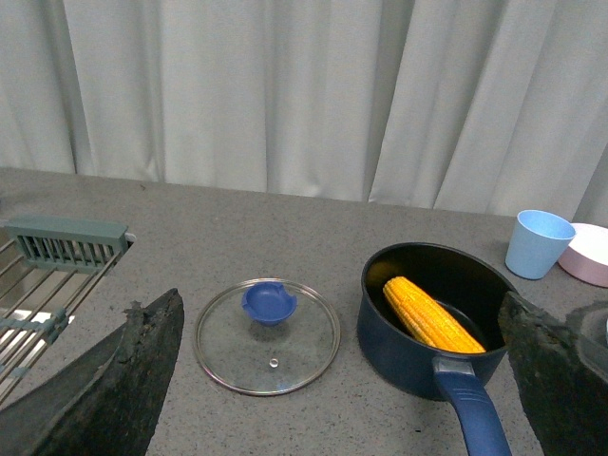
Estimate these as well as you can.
(1) distance camera the lid at pixel 228,347
Give it in centimeters. Just the number.
Solution: 42.5
(2) Seen from the camera, which is farther off, the surface at 254,384 or the grey-green rack at pixel 57,252?
Solution: grey-green rack at pixel 57,252
(3) From where this photo was taken, how far away is the corn at pixel 432,313 in centimeters? Just the number.
Solution: 40.1
(4) Give me the range from the camera to the pot at pixel 399,351. Give it in centimeters. Just the number.
Solution: 36.4
(5) What depth does the camera see the surface at 301,72 at in centimeters? Just the number.
Solution: 61.7
(6) In terms of distance to the camera, which is greater: the surface at 366,112 or the surface at 356,355?
Solution: surface at 366,112
(7) Give me the range from the camera to the surface at 103,227. Give it in centimeters. Just the number.
Solution: 60.9
